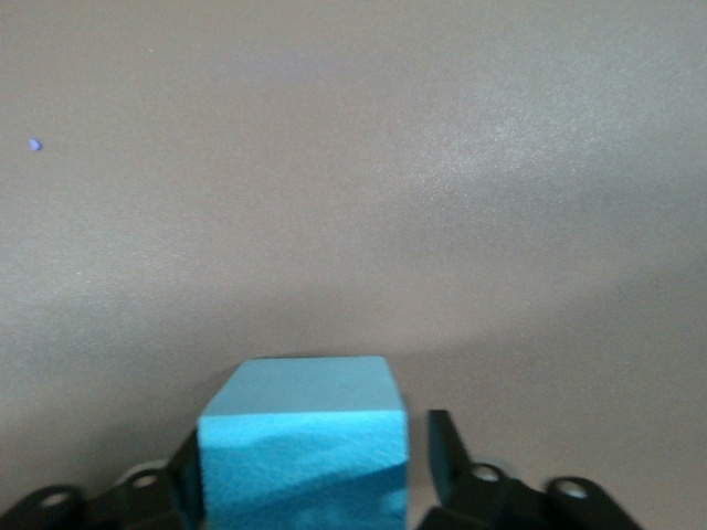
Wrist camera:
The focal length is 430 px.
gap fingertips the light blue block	4.4 cm.
